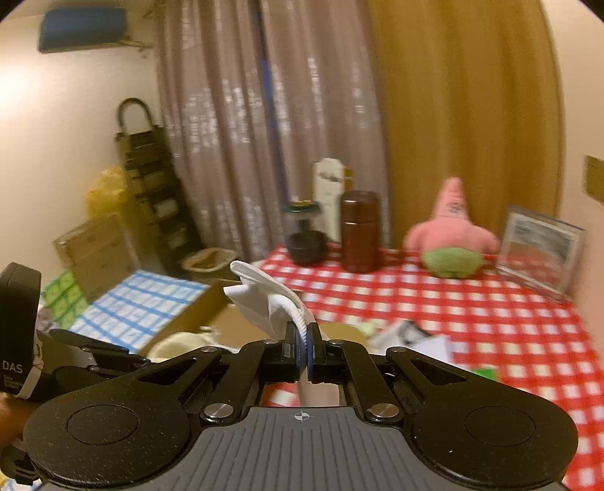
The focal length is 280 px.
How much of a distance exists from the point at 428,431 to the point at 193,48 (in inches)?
94.60

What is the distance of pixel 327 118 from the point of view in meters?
1.52

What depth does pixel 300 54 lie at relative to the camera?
4.562ft

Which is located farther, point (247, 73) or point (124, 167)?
point (124, 167)

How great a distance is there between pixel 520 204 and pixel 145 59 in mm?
2871

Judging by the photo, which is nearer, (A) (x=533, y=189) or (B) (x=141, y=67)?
(A) (x=533, y=189)

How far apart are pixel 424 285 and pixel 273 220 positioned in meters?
1.48

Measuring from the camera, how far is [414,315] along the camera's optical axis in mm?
545

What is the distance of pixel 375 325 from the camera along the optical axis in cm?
51.7

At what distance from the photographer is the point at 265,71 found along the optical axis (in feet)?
5.00

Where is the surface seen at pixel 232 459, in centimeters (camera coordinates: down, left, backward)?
(3.9, 1.4, -4.5)

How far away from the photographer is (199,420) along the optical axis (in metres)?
0.06

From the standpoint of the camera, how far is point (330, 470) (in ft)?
0.14

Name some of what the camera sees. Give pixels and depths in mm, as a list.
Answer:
- pink star plush (451, 227): 598 mm

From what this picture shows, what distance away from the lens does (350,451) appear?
0.05 m

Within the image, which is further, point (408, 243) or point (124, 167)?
point (124, 167)

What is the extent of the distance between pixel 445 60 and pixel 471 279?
56.9 cm

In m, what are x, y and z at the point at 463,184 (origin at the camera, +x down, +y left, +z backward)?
(-0.207, -0.437, -0.656)
